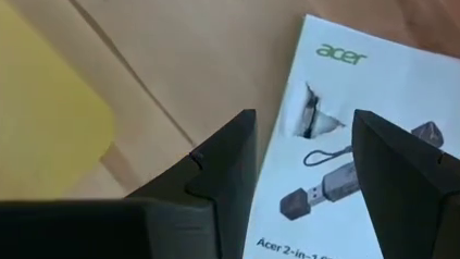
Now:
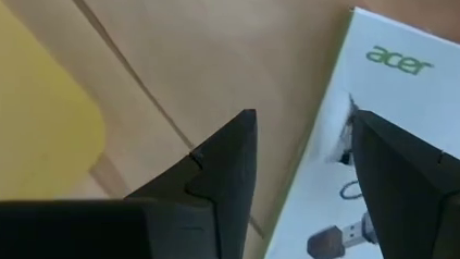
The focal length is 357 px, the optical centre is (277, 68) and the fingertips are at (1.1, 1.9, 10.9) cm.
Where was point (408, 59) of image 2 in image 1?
[348, 52]
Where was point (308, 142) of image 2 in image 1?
[276, 121]
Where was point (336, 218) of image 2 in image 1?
[301, 181]
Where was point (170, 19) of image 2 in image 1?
[164, 30]
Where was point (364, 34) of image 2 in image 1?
[314, 35]
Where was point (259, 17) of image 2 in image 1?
[233, 25]
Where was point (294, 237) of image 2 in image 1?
[269, 198]
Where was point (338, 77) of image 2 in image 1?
[296, 69]
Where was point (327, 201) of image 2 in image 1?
[294, 168]
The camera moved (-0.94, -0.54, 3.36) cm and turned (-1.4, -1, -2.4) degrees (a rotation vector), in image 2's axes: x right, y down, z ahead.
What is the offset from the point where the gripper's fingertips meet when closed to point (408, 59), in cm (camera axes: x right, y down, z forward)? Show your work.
Match in image 1: (348, 52)
Lens distortion: small
Without the rotation = (348, 52) rotated by (1.4, 1, 2.4) degrees = (355, 46)
Shift in x = 355 - 408 = -53 px
Pixels from centre = 355 - 277 = 78 px
Depth = (focal length · move right - pixels from centre · move ahead) / shift = (357 · (-0.94) - 78 · 3.36) / (-53) = (-335.58 - 262.08) / (-53) = -597.66 / (-53) = 11.3 cm
Right of the camera = (x - centre x) · depth / focal length = (408 - 277) · 11.3 / 357 = 4.1 cm
Down from the camera = (y - centre y) · depth / focal length = (59 - 68) · 11.3 / 357 = -0.3 cm
From the fingertips = (right, down, depth) - fingertips = (4.1, -0.3, 11.3) - (1.1, 1.9, 10.9) = (3.0, -2.2, 0.4) cm
If I closed now, would that point be between the fingertips? no
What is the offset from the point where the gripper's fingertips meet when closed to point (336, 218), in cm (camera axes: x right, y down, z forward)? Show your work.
Match in image 1: (301, 181)
Lens distortion: small
Without the rotation = (301, 181) rotated by (1.4, 1, 2.4) degrees = (303, 173)
Shift in y = 173 - 218 = -45 px
Pixels from centre = 173 - 68 = 105 px
Depth = (focal length · move down - pixels from centre · move ahead) / shift = (357 · (-0.54) - 105 · 3.36) / (-45) = (-192.78 - 352.8) / (-45) = -545.58 / (-45) = 12.1 cm
Right of the camera = (x - centre x) · depth / focal length = (336 - 277) · 12.1 / 357 = 2.0 cm
Down from the camera = (y - centre y) · depth / focal length = (218 - 68) · 12.1 / 357 = 5.1 cm
From the fingertips = (right, down, depth) - fingertips = (2.0, 5.1, 12.1) - (1.1, 1.9, 10.9) = (0.9, 3.2, 1.2) cm
If I closed now, would that point be between the fingertips? no
